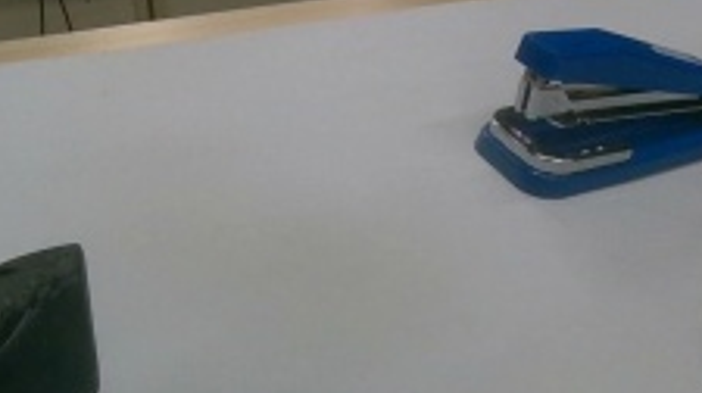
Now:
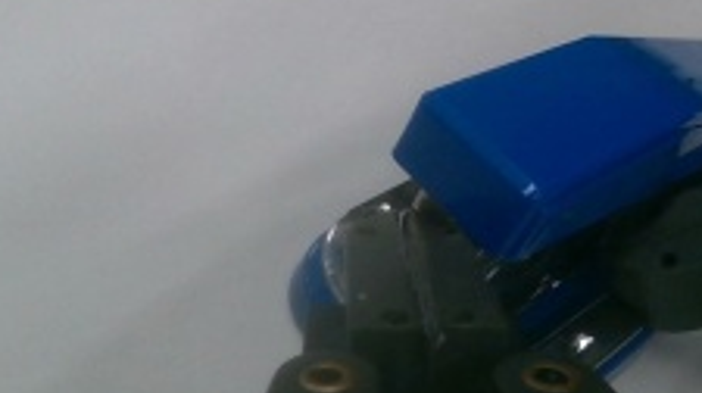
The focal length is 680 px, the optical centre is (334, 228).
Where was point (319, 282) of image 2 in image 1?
[487, 131]
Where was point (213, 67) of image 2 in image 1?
[444, 80]
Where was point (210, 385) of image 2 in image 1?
[439, 162]
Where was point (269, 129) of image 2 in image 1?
[469, 100]
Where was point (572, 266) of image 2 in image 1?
[596, 122]
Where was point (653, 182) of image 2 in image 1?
[624, 78]
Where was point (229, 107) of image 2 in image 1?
[451, 92]
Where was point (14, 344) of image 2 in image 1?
[363, 144]
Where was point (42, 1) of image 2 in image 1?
[366, 55]
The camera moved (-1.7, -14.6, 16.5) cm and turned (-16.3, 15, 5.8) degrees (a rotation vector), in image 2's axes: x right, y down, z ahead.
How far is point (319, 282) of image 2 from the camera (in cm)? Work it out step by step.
In image 1: (487, 131)
Lens distortion: small
Without the rotation = (487, 131) rotated by (16.3, -15, -5.8) degrees = (289, -84)
Shift in y = -84 - 282 = -366 px
Pixels from centre = -84 - 228 = -312 px
Depth = (focal length * move down - pixels from centre * move ahead) / shift = (680 * (-14.6) - (-312) * 16.5) / (-366) = (-9928 - (-5148)) / (-366) = -4780 / (-366) = 13.1 cm
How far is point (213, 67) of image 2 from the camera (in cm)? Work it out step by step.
In image 1: (444, 80)
Lens distortion: small
Without the rotation = (444, 80) rotated by (16.3, -15, -5.8) degrees = (238, -144)
Shift in y = -144 - 67 = -211 px
Pixels from centre = -144 - 228 = -372 px
Depth = (focal length * move down - pixels from centre * move ahead) / shift = (680 * (-14.6) - (-372) * 16.5) / (-211) = (-9928 - (-6138)) / (-211) = -3790 / (-211) = 18.0 cm
